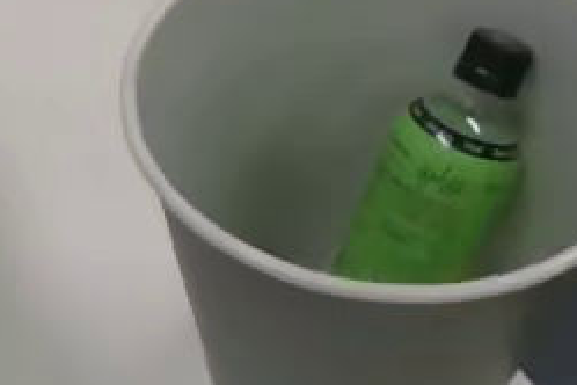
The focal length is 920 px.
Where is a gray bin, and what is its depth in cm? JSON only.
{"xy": [258, 114], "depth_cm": 46.1}
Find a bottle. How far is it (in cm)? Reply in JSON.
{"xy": [439, 182], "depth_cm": 41.2}
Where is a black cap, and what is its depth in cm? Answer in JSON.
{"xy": [497, 63], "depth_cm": 40.9}
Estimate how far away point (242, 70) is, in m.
0.435
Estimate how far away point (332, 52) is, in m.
0.454
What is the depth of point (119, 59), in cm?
70.5
